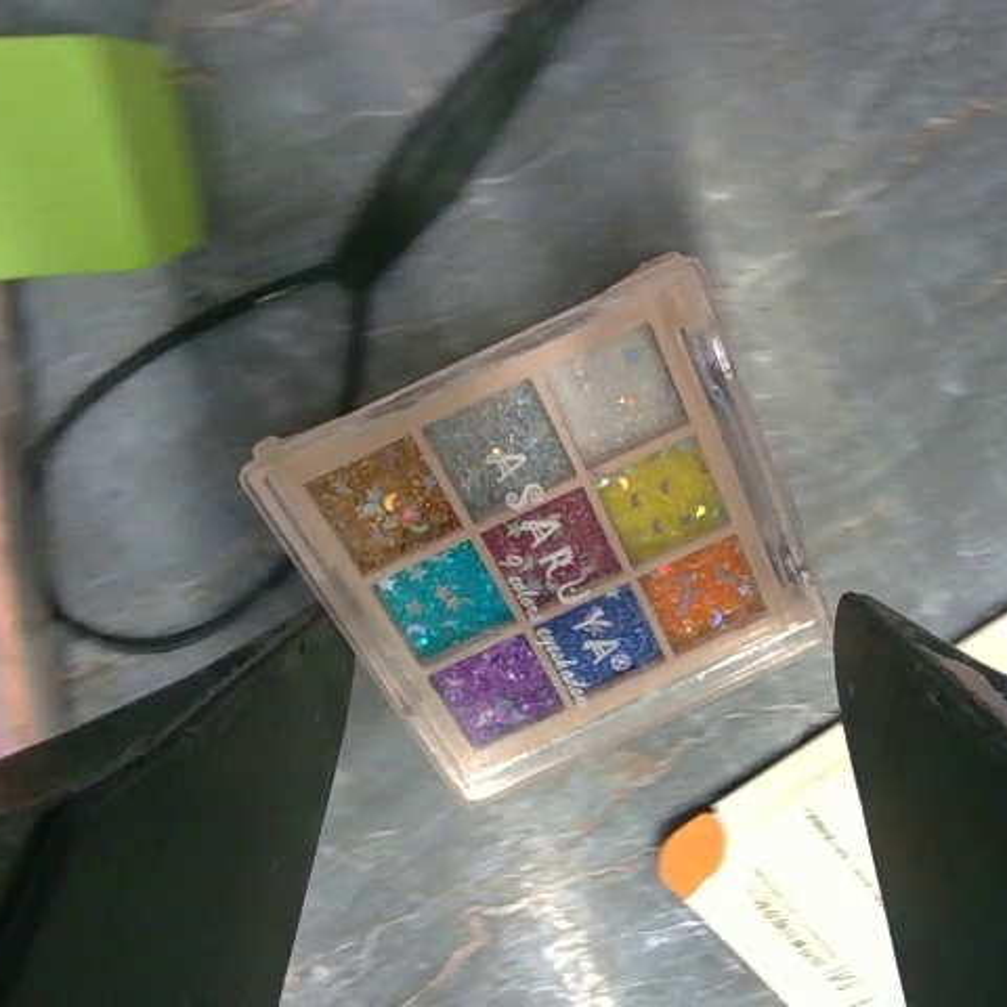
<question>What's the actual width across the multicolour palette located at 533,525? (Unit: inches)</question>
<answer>about 2.8 inches</answer>
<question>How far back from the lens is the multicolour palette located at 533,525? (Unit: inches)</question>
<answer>about 5.5 inches</answer>
